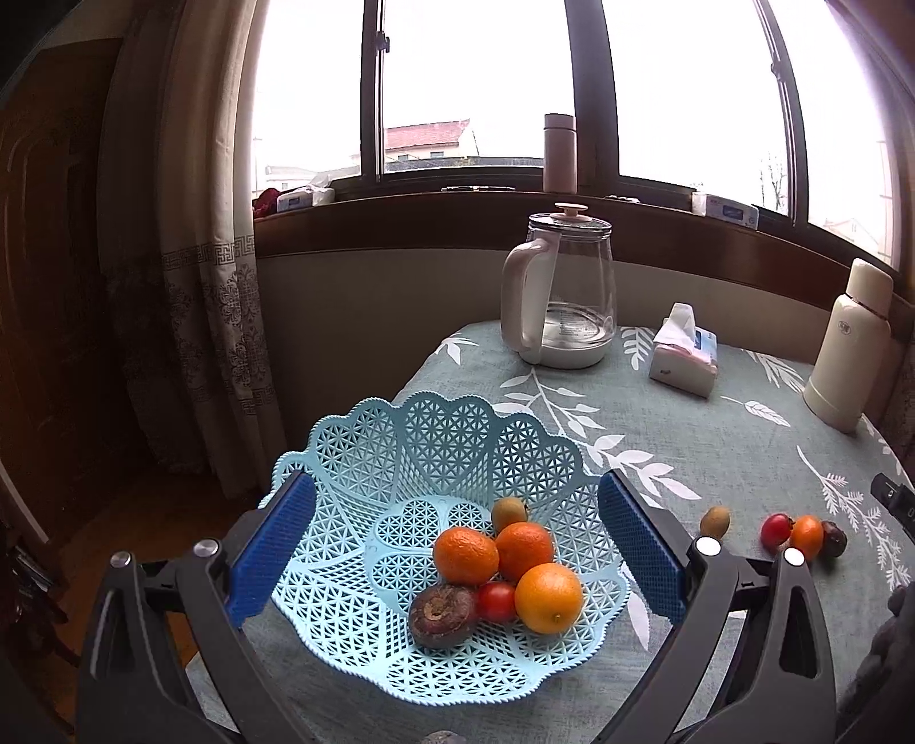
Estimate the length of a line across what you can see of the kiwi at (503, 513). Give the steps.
Real span ≈ 2.5 cm
Opposite edges: (491, 520), (525, 504)
Span in the image = √((525 − 491)² + (520 − 504)²) = 38 px
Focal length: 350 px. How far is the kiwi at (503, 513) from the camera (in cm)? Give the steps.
Distance from the camera = focal length × real span ÷ span in the image = 350 × 2.5 ÷ 38 = 23.0 cm
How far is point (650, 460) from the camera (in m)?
0.287
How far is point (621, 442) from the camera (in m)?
0.312
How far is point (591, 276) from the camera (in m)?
0.413
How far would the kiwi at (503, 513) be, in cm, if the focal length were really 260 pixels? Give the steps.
Distance from the camera = focal length × real span ÷ span in the image = 260 × 2.5 ÷ 38 = 17.1 cm
